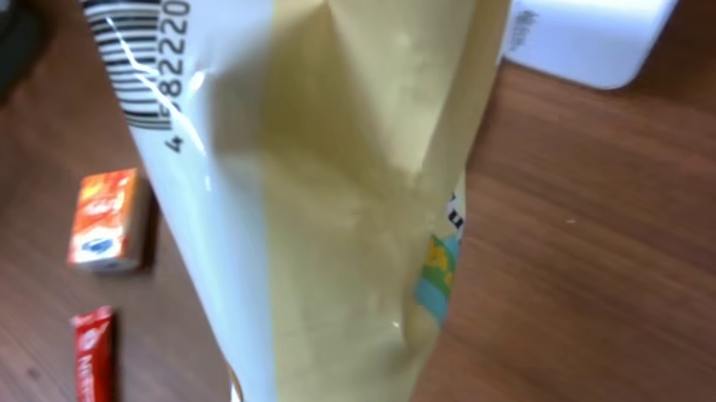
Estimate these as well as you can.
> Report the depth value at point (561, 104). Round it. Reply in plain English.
The camera is separated from point (561, 104) by 12 in.
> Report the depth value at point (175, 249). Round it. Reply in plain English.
The camera is separated from point (175, 249) by 14 in.
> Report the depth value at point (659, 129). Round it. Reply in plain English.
The camera is separated from point (659, 129) by 11 in.
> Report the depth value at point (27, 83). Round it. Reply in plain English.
The camera is separated from point (27, 83) by 18 in.
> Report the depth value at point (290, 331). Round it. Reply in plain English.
The camera is separated from point (290, 331) by 3 in.
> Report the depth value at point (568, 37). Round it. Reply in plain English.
The camera is separated from point (568, 37) by 11 in.
